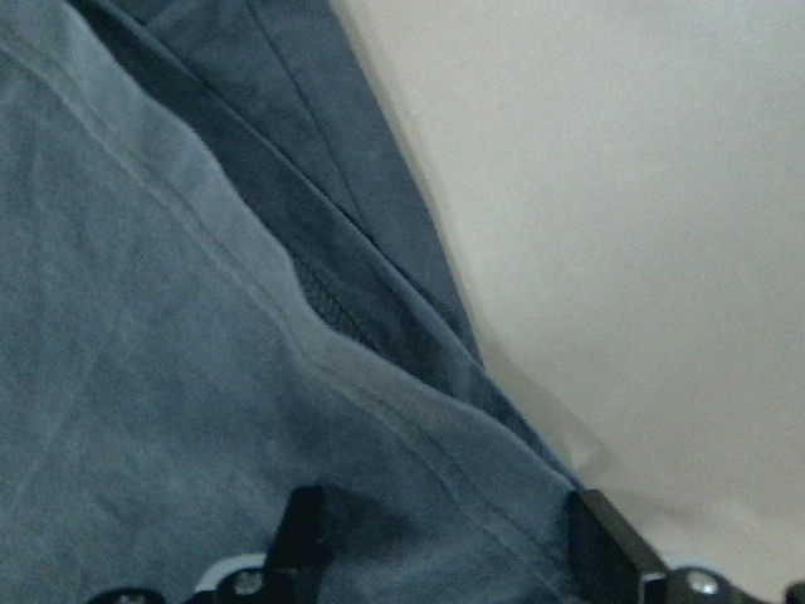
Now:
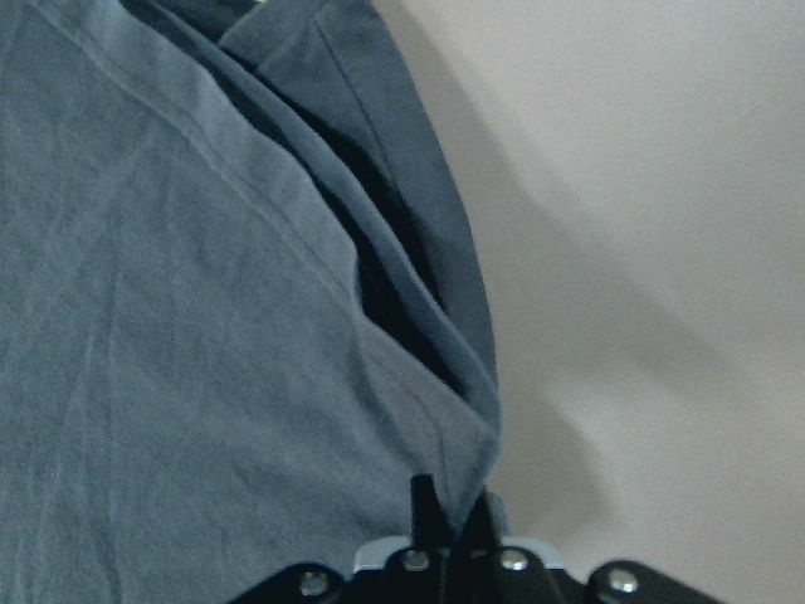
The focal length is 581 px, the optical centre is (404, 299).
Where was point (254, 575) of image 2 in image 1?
out of view
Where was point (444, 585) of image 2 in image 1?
out of view
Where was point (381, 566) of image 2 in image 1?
on the gripper
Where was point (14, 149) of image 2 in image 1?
out of view
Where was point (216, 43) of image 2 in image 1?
out of view
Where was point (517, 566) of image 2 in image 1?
on the gripper
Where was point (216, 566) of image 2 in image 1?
out of view
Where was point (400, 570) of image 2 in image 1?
on the gripper
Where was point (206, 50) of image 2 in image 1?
out of view
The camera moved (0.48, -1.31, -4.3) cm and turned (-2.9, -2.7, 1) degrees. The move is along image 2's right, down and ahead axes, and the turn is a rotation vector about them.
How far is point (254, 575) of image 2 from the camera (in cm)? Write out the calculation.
Match in image 1: out of view, so can't triangulate
Depth by eye ≈ 19.0 cm
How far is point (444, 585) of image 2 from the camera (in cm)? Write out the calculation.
Match in image 1: out of view, so can't triangulate
Depth by eye ≈ 10.3 cm
